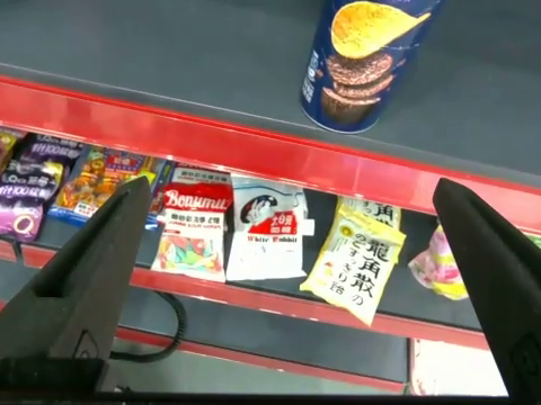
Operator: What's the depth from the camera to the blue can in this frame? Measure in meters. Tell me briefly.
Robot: Close to 0.222 metres.
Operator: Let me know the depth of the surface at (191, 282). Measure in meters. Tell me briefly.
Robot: Around 0.648 metres.
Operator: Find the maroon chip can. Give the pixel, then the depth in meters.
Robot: The camera can't see the maroon chip can from here.
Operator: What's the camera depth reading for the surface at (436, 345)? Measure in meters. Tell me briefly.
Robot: Around 1.017 metres.
